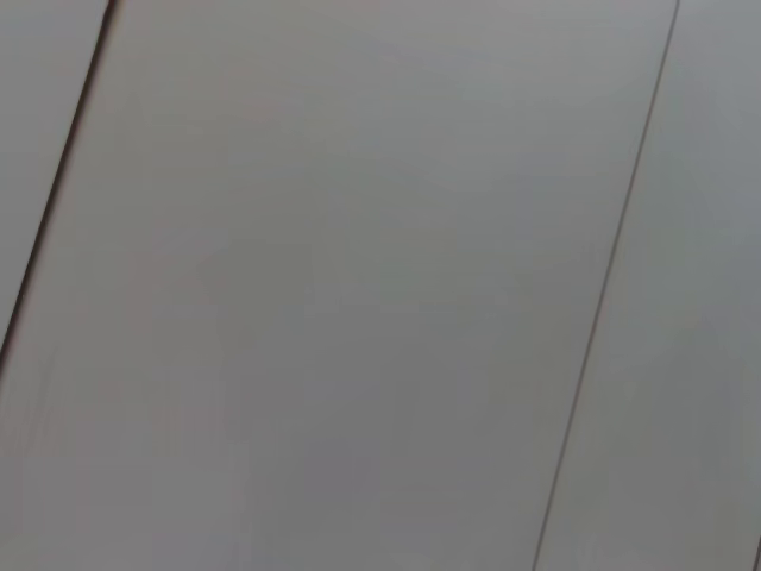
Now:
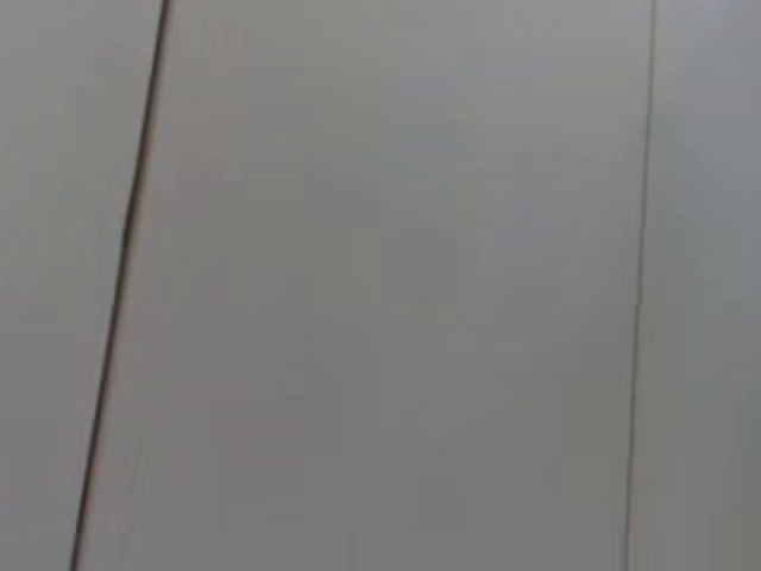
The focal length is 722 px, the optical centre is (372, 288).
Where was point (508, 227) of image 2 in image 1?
[508, 110]
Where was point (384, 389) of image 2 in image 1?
[353, 242]
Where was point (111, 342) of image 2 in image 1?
[79, 124]
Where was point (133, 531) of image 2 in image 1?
[79, 319]
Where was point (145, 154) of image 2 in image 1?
out of view
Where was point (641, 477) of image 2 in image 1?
[591, 388]
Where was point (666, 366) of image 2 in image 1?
[637, 288]
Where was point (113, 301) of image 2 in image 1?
[87, 83]
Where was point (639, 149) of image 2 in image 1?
[655, 63]
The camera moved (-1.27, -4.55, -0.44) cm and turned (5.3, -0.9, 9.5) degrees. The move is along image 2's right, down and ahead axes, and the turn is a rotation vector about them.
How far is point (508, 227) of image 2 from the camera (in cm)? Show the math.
Match in image 1: (508, 110)
Lens distortion: small
Corrected for the turn = (508, 110) rotated by (-5.3, 0.9, -9.5) degrees = (492, 158)
Disparity in y = 158 - 227 = -69 px
Pixels from centre = 158 - 288 = -130 px
Depth = (focal length × move down - pixels from centre × move ahead) / disparity = (722 × (-4.55) - (-130) × (-0.44)) / (-69) = (-3285.1 - 57.2) / (-69) = -3342.3 / (-69) = 48.4 cm
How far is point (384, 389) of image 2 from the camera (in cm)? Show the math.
Match in image 1: (353, 242)
Lens distortion: small
Corrected for the turn = (353, 242) rotated by (-5.3, 0.9, -9.5) degrees = (363, 311)
Disparity in y = 311 - 389 = -78 px
Pixels from centre = 311 - 288 = 23 px
Depth = (focal length × move down - pixels from centre × move ahead) / disparity = (722 × (-4.55) - 23 × (-0.44)) / (-78) = (-3285.1 - (-10.12)) / (-78) = -3274.98 / (-78) = 42.0 cm
